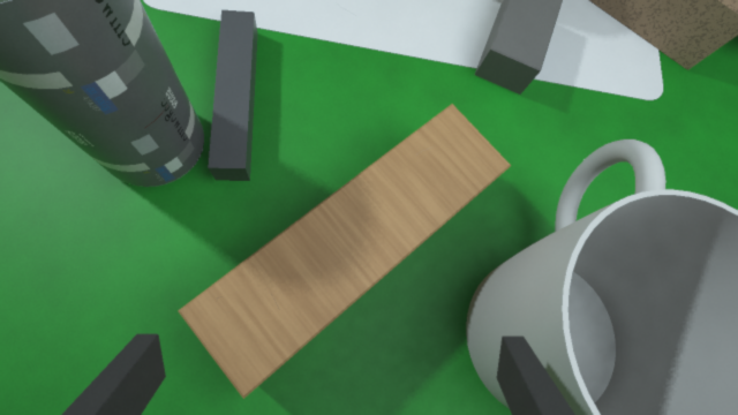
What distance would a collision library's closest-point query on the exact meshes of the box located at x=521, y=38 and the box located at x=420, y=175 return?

About 61 millimeters.

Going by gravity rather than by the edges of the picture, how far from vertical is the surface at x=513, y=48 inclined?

About 90°.

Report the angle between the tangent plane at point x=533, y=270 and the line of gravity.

About 2°.

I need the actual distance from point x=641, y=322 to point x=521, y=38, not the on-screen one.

About 171 millimeters.

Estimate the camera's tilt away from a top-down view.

About 19°.

